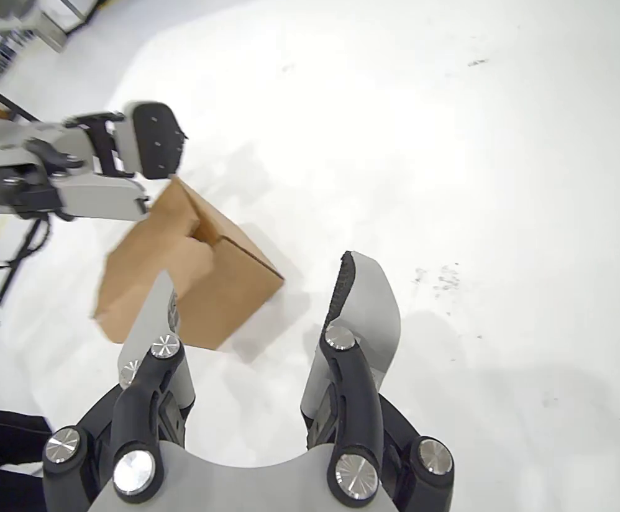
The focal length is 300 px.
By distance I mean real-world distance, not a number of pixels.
point <81, 302> ↔ point <496, 227> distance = 401 millimetres
measured distance point <251, 184> to point <113, 400> = 229 millimetres
point <254, 286> → point <298, 143> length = 140 millimetres
point <298, 143> distance from viewpoint = 271 millimetres
point <496, 227> farther than point <113, 400> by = 119 millimetres
camera-nearest of point <0, 461> and point <254, 286> = point <254, 286>
point <81, 302> z distance from camera = 311 millimetres
point <251, 184> depth value = 275 millimetres
